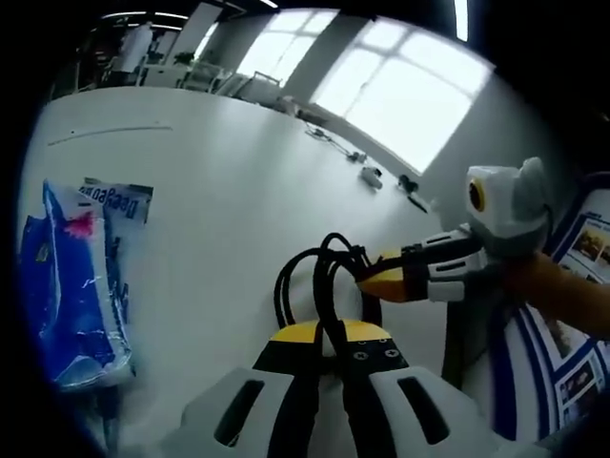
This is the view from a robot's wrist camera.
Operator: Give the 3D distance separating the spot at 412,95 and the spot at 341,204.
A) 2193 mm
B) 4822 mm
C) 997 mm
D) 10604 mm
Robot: A
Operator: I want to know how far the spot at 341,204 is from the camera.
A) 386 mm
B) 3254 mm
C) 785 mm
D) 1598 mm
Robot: A
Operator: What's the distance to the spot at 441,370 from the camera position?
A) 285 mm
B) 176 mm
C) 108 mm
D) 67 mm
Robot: B
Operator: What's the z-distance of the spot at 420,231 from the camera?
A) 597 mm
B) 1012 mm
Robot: A
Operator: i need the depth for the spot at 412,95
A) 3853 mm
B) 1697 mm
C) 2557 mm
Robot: B
